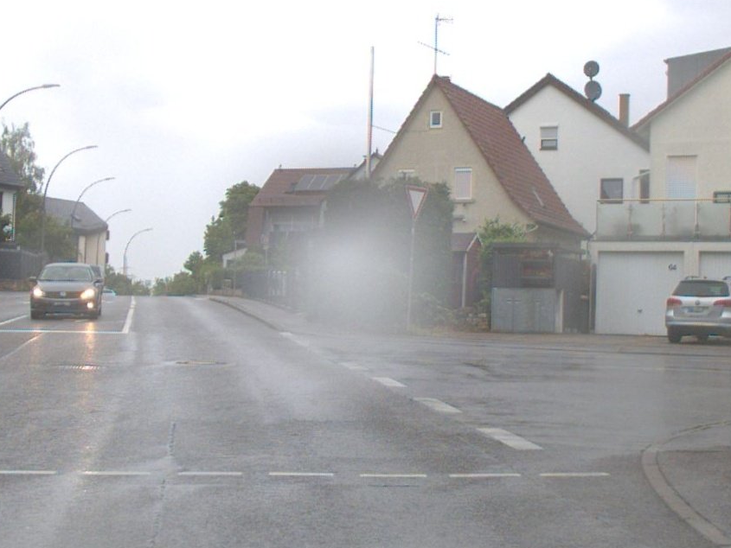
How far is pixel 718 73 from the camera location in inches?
1715

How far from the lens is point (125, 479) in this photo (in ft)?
33.1

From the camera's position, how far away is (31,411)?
14.2 metres

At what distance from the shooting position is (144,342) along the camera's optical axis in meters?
26.8

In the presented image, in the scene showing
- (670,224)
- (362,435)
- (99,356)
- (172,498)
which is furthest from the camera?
(670,224)

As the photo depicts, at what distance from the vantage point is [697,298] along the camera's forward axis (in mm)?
31992

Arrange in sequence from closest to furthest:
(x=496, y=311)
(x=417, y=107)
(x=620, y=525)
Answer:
1. (x=620, y=525)
2. (x=496, y=311)
3. (x=417, y=107)

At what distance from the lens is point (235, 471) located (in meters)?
10.5

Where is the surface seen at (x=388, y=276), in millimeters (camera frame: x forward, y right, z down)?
(31892, 535, 48)

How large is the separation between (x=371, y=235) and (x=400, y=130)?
2586 cm

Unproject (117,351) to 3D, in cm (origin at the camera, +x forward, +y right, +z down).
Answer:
(2396, -426, 127)

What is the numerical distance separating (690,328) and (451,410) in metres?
18.2

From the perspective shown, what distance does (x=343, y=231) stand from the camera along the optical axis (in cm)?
3774

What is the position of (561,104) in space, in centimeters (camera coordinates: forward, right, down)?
(7254, 1014, -839)

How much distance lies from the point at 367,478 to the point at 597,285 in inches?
1162

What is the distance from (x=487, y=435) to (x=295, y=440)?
1.86 metres

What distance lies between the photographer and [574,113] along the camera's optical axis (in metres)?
72.2

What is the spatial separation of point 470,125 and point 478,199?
3.20 m

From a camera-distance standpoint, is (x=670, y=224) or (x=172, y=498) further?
(x=670, y=224)

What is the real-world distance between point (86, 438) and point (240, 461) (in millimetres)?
1926

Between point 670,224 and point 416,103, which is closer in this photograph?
point 670,224

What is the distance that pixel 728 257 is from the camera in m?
38.0

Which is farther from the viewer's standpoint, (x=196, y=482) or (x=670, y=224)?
(x=670, y=224)
